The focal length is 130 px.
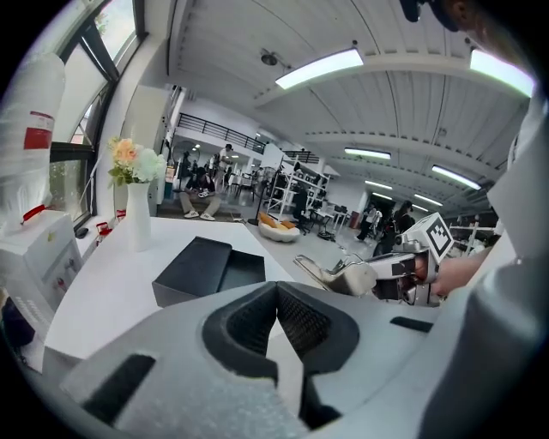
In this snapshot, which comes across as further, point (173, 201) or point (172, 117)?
point (172, 117)

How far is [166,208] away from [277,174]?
9.693 feet

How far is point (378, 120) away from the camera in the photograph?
68.76 inches

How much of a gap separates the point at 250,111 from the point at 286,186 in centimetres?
222.3

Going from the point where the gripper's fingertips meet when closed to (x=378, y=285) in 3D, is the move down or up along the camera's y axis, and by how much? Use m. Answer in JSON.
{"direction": "down", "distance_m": 0.070}

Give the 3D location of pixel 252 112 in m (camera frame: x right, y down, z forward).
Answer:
(-0.543, -2.617, 2.682)

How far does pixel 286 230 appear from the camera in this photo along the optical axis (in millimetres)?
2701

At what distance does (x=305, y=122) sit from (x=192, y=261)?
3.85 meters

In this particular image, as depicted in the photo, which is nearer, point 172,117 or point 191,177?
point 191,177

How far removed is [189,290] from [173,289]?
3.3 centimetres

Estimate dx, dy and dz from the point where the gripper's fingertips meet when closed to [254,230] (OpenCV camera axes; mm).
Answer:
(-452, 225, 2714)

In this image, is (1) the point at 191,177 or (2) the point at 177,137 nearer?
(1) the point at 191,177

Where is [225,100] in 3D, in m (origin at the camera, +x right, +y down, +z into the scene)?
(-1.161, -2.763, 2.321)

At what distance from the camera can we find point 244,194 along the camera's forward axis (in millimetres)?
4726

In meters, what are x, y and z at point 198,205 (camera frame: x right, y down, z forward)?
(-1.597, -0.259, 2.495)

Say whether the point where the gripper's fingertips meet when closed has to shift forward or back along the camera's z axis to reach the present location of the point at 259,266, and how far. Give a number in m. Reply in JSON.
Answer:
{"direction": "forward", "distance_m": 0.305}

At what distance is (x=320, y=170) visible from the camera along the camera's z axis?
15.510 feet

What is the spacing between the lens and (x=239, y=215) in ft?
9.91

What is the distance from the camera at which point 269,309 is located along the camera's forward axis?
0.09 metres

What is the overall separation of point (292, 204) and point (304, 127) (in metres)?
2.32

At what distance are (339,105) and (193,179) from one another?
3.29 metres

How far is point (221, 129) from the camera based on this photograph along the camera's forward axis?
462.5cm

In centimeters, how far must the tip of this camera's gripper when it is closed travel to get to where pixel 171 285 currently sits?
26.5

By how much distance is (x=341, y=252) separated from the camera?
2971 millimetres

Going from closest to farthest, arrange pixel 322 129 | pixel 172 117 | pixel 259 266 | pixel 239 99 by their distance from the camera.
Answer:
pixel 259 266 < pixel 239 99 < pixel 322 129 < pixel 172 117

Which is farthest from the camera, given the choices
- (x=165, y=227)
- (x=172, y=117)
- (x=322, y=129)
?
(x=172, y=117)

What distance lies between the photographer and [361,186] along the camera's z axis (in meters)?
4.85
